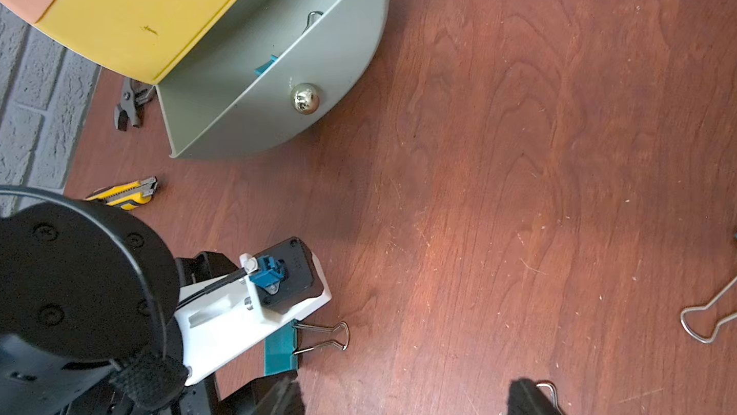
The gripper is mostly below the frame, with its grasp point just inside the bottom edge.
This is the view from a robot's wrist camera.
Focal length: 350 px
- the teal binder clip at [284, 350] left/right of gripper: Left
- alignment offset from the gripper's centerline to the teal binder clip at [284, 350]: Left 11 cm; down 15 cm
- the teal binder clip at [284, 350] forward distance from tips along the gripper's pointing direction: 16 cm
